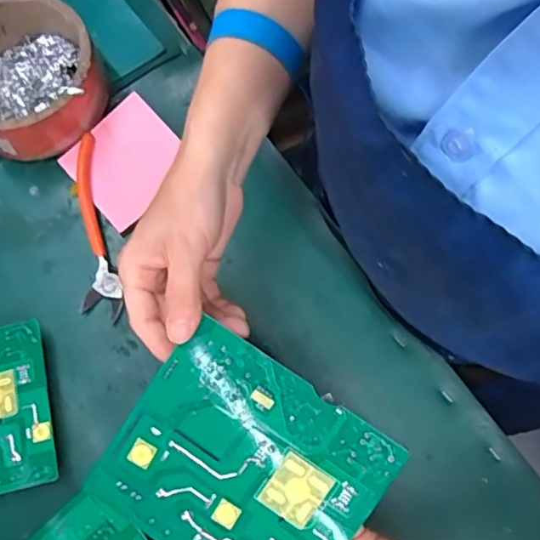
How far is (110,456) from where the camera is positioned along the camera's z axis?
0.306 m

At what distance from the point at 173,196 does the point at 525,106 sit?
17.1cm

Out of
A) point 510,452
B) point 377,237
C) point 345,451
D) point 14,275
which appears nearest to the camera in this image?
point 377,237

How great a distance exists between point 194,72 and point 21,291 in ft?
0.764

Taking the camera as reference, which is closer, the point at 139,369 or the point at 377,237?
the point at 377,237

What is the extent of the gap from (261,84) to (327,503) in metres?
0.236

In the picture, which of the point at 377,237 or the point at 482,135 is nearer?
the point at 482,135

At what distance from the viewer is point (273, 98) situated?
346mm

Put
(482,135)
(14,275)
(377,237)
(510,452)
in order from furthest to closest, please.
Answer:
(14,275), (510,452), (377,237), (482,135)

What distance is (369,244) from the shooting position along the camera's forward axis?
0.927 feet

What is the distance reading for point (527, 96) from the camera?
0.193 m

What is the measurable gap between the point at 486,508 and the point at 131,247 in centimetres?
30.3

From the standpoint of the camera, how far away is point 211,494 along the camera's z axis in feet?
0.997

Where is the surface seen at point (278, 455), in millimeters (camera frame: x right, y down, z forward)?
(4, 97, 301)

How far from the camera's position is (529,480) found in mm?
407

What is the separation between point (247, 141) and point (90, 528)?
26.0cm

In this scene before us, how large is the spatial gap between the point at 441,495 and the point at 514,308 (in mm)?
231

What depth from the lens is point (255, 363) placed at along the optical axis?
30.3 centimetres

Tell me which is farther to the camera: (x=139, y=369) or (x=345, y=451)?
(x=139, y=369)

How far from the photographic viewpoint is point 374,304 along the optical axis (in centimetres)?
44.3

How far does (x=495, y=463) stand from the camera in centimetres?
40.9

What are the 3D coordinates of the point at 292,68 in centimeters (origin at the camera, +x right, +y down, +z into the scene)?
(1.4, -12.6, 36.0)

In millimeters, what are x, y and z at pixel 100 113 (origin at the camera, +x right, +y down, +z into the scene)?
(-142, -131, 480)
